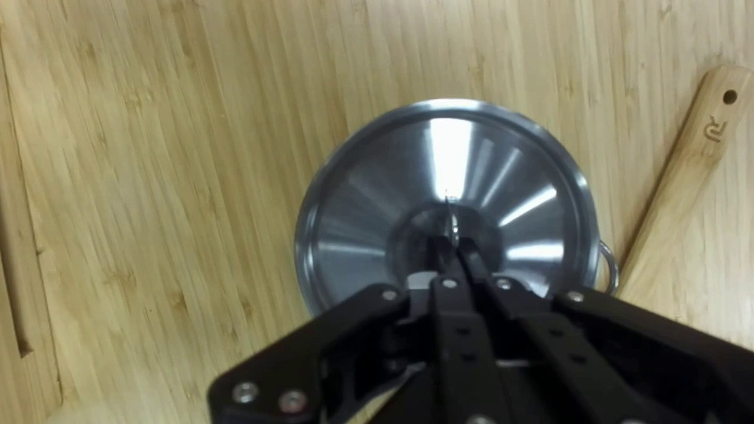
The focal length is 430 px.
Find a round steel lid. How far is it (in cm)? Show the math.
Position in the image: (451, 162)
Endpoints: (299, 213), (588, 189)
Size in pixels = sqrt((588 - 299)**2 + (213 - 189)**2) = 290 px
Real size ~ 11.3 cm
Distance from the camera = focal length * real size / size in pixels = 430 * 11.3 / 290 = 16.8 cm
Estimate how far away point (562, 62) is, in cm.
23.6
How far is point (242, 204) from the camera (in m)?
0.25
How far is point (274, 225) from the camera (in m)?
0.25
